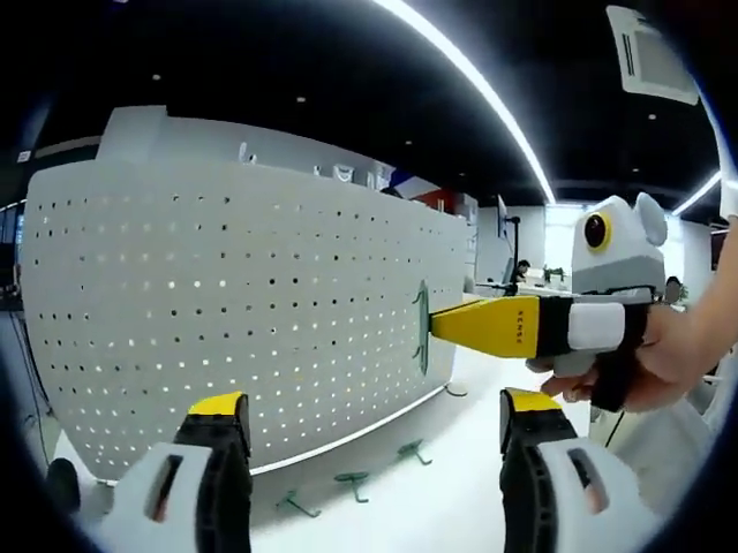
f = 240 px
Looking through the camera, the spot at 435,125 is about 257.7 cm away.
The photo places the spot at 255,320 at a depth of 22.3 cm.
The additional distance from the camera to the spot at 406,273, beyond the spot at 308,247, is 11.0 cm.
